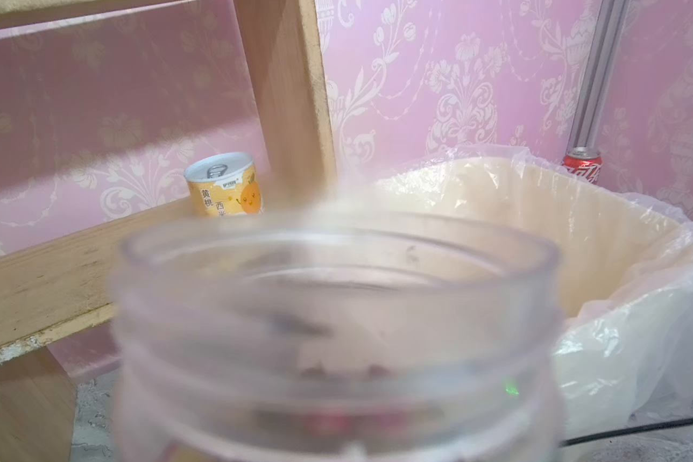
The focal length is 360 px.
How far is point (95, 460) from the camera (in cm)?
45.2
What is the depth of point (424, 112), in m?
0.639
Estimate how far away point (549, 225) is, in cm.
29.8
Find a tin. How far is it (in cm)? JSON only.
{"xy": [221, 177], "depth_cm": 36.0}
